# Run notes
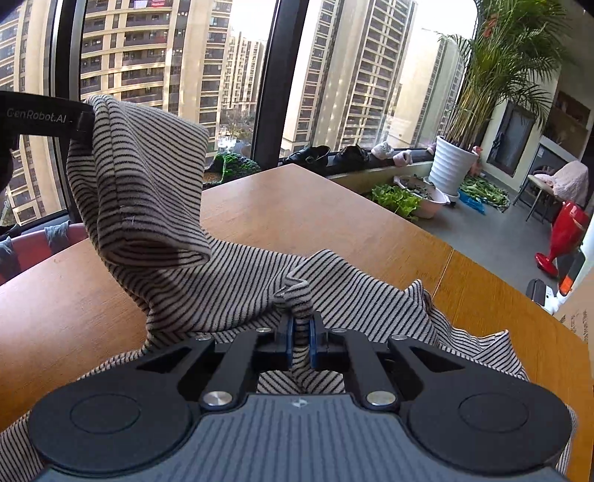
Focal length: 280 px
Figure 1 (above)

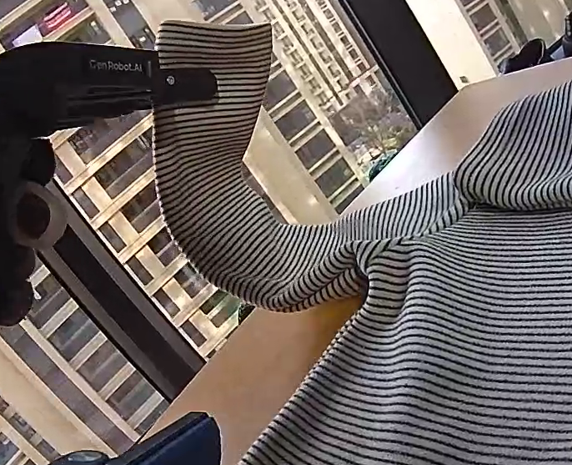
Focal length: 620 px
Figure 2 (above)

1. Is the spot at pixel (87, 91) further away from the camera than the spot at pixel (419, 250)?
No.
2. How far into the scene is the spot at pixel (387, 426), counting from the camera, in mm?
232 mm.
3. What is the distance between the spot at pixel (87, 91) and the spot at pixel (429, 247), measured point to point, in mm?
186 mm.
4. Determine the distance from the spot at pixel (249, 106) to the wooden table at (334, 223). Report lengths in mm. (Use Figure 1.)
790 mm.
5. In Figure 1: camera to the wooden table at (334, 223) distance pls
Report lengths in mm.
337 mm.
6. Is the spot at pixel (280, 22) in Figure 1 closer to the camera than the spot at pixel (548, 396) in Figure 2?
No.
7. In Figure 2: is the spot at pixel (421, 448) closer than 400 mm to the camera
Yes.
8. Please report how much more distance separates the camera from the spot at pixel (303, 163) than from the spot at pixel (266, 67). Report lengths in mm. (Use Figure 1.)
327 mm.
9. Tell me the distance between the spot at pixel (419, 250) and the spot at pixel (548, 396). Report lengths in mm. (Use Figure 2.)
134 mm.
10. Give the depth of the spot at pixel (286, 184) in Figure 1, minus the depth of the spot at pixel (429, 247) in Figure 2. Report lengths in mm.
87 mm.
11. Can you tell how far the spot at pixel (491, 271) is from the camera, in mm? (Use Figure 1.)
1261 mm.
